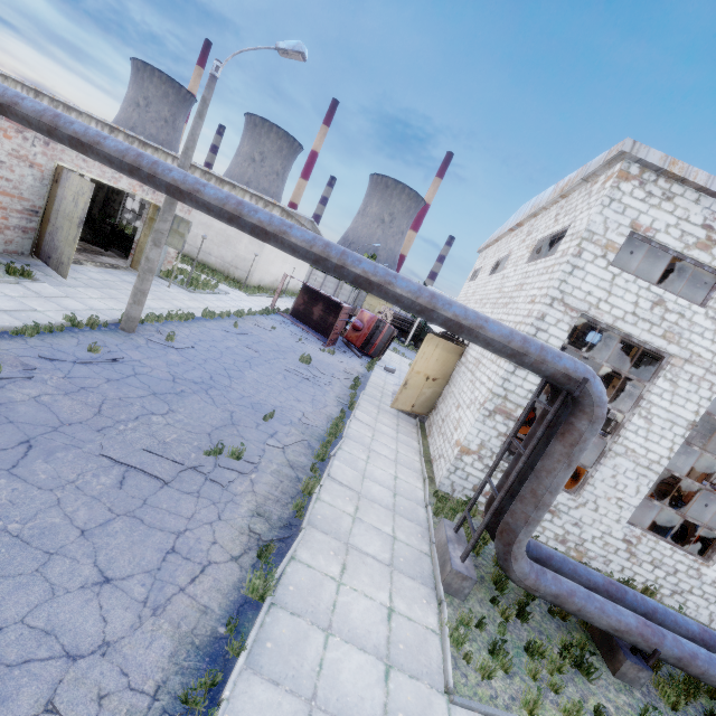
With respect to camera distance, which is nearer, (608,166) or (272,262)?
(608,166)

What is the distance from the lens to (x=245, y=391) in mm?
12195

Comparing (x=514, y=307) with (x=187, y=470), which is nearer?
(x=187, y=470)

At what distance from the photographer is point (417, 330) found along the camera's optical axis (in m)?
51.5

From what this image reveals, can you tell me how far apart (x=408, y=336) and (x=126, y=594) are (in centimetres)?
4435

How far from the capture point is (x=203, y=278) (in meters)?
28.2

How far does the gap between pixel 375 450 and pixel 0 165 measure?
54.2 feet

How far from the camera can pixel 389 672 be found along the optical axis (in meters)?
5.29

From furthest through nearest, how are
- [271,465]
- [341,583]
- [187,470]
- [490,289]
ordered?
[490,289], [271,465], [187,470], [341,583]

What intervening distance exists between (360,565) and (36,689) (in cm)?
484

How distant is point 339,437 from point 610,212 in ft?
34.3

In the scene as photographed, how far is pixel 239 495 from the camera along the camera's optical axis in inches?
290

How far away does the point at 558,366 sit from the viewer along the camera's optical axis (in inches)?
257

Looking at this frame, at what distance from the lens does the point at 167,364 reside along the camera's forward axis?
11.4 m

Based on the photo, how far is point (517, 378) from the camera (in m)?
11.0

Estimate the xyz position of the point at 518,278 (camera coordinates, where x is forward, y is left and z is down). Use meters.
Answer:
(14.35, -6.44, -3.21)

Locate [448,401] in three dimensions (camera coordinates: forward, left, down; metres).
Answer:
(15.86, -3.99, 1.91)

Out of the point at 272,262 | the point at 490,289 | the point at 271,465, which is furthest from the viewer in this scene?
the point at 272,262

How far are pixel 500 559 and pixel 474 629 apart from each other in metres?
1.35

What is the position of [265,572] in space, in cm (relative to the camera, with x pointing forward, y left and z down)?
(555, 143, 332)

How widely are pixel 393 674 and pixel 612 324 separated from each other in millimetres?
10278

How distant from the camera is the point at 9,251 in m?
14.1

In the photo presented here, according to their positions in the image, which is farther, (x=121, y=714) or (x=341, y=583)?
(x=341, y=583)
